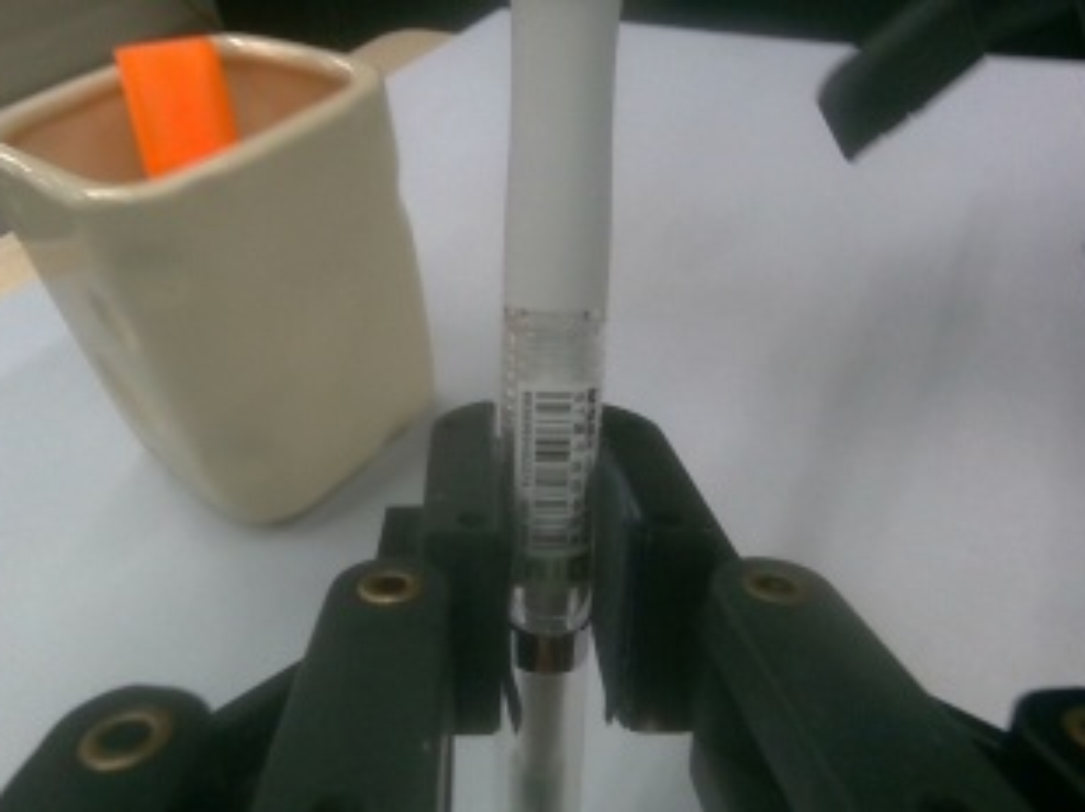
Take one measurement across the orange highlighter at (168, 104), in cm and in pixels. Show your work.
Physical size ≈ 2.4 cm
Endpoints: (129, 114), (224, 90)
Size in the image = sqrt((224 - 129)^2 + (114 - 90)^2) = 98 px
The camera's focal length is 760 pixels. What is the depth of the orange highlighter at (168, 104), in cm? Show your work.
Distance = focal length * physical size / size in the image = 760 * 2.4 / 98 = 18.6 cm
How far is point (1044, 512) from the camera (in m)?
0.20
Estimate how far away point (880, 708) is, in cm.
5.6
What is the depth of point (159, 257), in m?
0.15
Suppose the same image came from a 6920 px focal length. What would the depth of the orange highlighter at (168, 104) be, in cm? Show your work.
Distance = focal length * physical size / size in the image = 6920 * 2.4 / 98 = 169.5 cm
